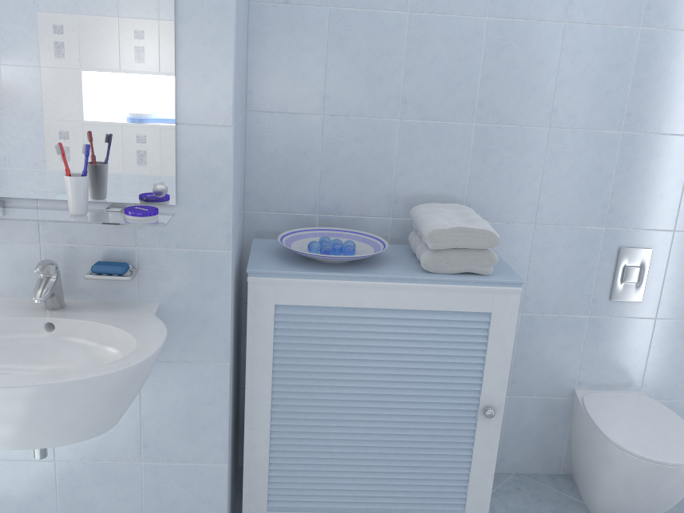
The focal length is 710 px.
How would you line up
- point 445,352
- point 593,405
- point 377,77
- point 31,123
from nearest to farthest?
point 31,123, point 445,352, point 377,77, point 593,405

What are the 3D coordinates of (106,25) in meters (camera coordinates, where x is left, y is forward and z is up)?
(0.58, 1.74, 0.57)

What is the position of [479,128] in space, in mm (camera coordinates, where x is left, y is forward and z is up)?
(-458, 2382, 428)

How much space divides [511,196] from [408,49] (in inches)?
24.0

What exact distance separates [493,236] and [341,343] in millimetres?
549

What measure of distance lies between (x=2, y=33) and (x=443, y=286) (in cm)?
134

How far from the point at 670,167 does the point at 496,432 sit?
43.3 inches

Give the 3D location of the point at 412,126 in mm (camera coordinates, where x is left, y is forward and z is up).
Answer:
(-233, 2364, 431)

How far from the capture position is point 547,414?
2703 mm

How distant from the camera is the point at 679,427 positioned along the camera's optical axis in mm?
2417

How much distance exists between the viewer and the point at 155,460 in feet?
6.83

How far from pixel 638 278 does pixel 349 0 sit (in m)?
1.41

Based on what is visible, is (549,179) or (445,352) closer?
(445,352)

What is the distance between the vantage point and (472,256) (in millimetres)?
2094

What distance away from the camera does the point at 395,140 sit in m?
2.37

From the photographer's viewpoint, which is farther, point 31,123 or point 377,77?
point 377,77

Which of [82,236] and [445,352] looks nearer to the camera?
[82,236]

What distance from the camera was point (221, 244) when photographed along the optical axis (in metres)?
1.91

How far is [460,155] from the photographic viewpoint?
2403 mm

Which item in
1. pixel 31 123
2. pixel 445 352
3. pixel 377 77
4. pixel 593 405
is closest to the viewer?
pixel 31 123

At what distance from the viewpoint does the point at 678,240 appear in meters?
2.54

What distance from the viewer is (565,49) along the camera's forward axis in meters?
2.33

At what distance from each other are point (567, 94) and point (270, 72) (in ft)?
3.21
